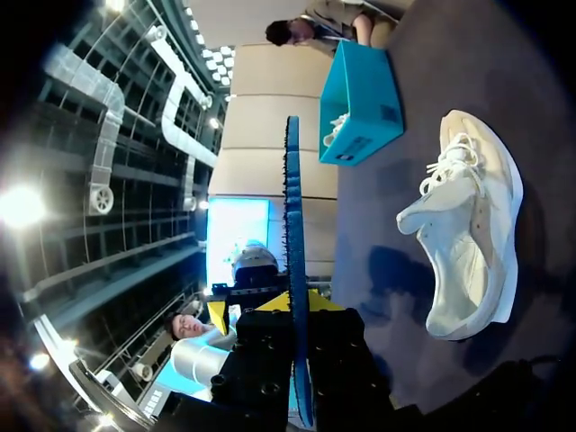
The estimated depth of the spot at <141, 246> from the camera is 445 centimeters.
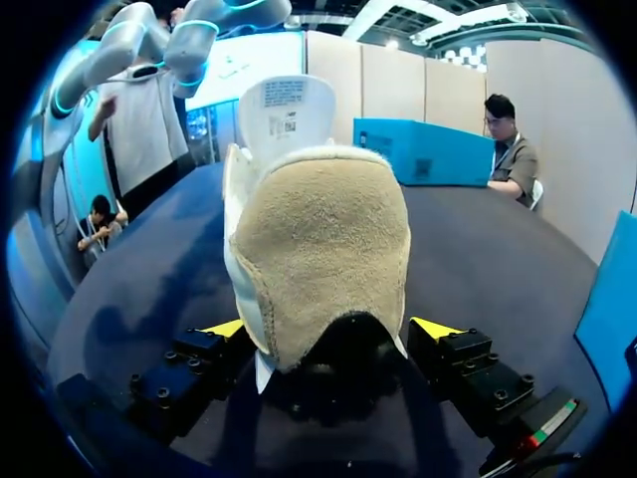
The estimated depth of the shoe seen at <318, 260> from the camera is 5 centimeters.
